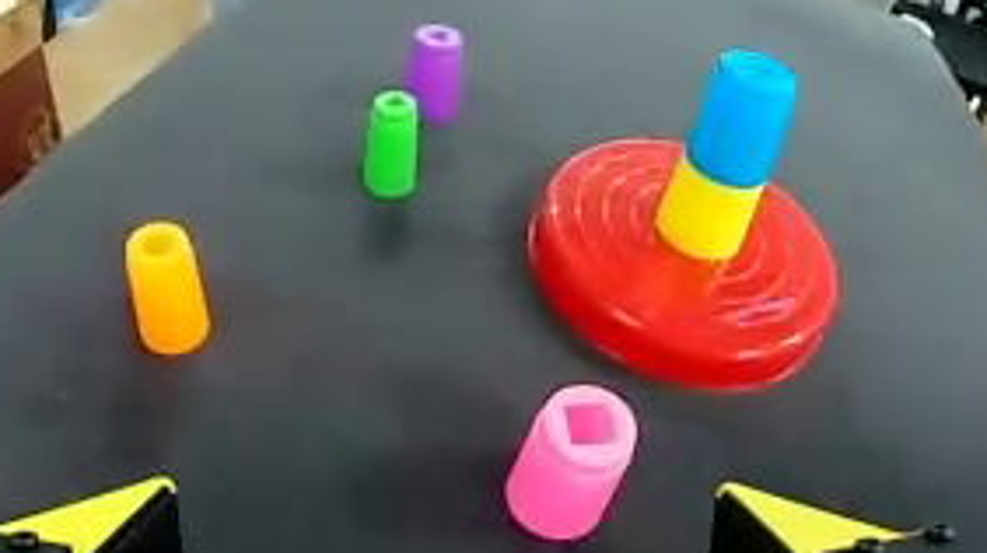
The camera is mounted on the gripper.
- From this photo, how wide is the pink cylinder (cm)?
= 3.7
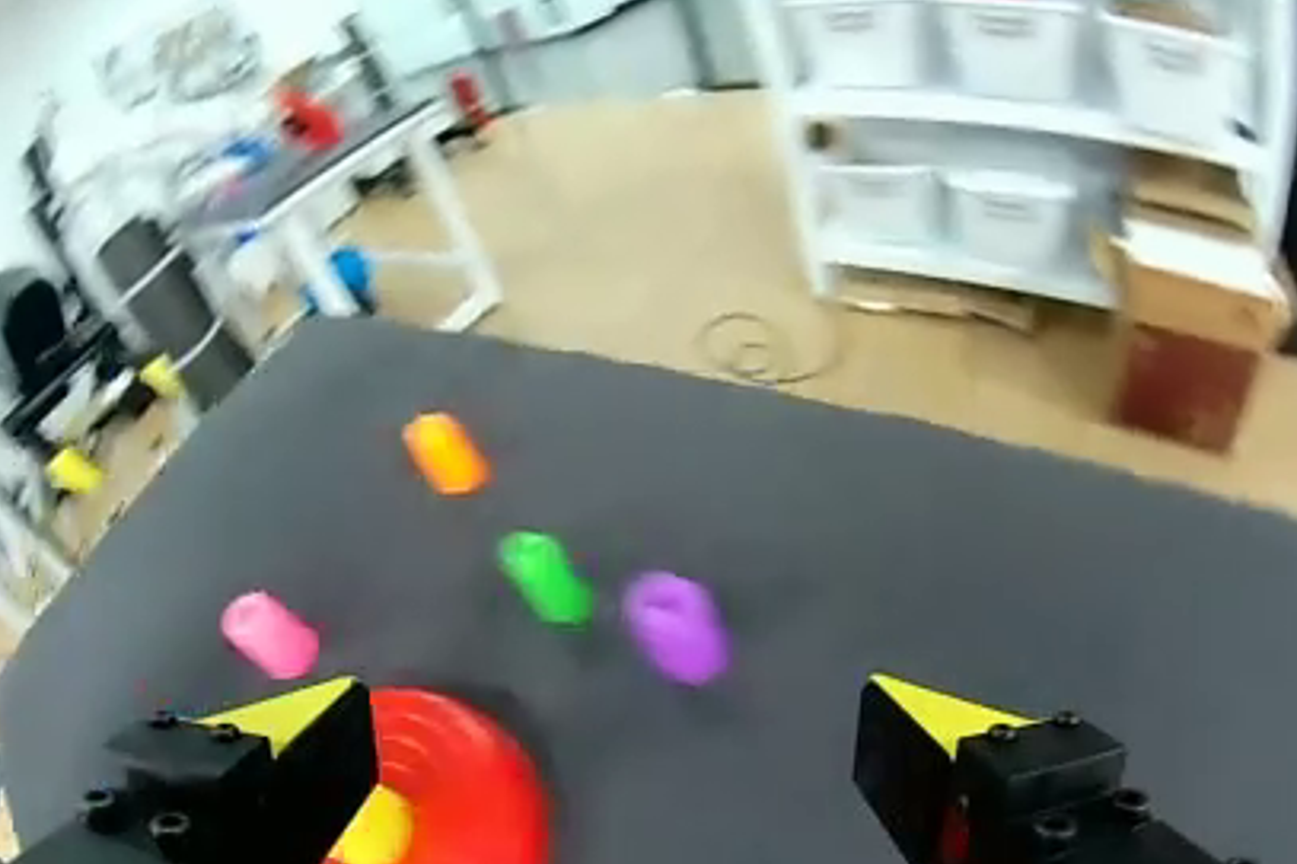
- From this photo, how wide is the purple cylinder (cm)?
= 4.4
